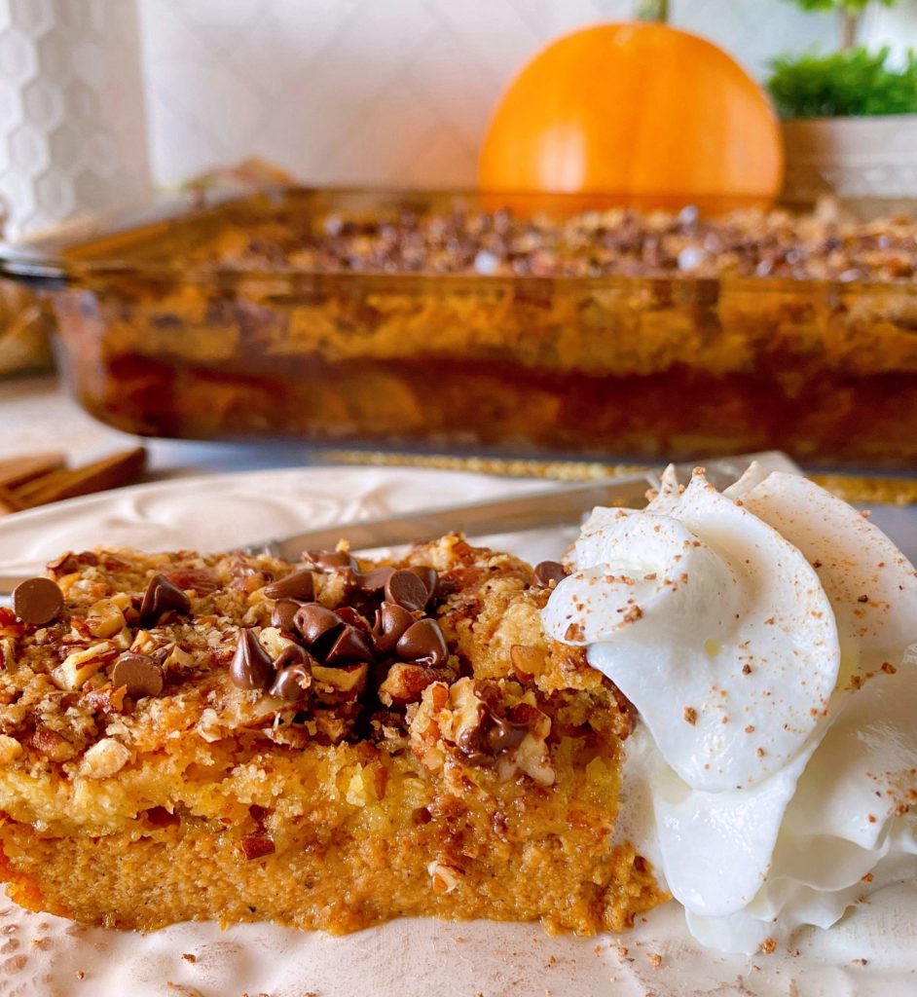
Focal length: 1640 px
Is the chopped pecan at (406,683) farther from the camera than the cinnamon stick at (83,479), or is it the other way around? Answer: cinnamon stick
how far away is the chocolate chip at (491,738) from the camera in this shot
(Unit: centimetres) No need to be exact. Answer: 30
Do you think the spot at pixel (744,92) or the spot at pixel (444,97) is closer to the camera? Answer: spot at pixel (744,92)
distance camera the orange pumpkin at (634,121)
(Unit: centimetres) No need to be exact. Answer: 64
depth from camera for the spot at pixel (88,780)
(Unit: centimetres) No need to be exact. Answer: 30
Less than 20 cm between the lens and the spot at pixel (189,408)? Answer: No
